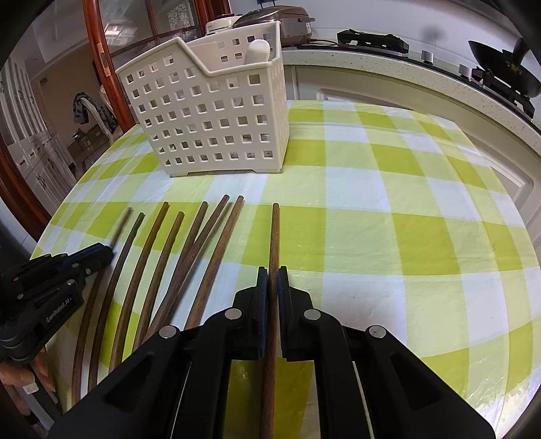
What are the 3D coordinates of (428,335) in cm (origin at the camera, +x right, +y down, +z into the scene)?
(9.7, 7.0, 8.8)

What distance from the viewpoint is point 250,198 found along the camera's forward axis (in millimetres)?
184

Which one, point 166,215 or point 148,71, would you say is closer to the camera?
point 148,71

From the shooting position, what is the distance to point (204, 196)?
195 mm

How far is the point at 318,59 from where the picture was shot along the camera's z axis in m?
0.355

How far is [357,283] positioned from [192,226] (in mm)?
135

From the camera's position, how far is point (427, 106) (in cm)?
28.9

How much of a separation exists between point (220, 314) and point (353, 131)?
26.7 centimetres

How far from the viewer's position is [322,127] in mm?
259

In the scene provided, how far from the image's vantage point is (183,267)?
0.468 ft

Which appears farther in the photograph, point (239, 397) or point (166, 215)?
point (166, 215)

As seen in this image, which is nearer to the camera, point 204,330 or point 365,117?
point 204,330

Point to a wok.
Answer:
[504,72]

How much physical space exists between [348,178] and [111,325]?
249 mm

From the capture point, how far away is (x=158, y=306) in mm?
127

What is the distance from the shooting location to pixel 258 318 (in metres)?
0.078

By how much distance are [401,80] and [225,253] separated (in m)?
0.448

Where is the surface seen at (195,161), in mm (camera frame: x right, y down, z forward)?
(-81, -65, 203)

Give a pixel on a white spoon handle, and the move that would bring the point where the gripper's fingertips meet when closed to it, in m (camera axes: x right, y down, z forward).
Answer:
[258,51], offset (-0.011, -0.156, -0.021)
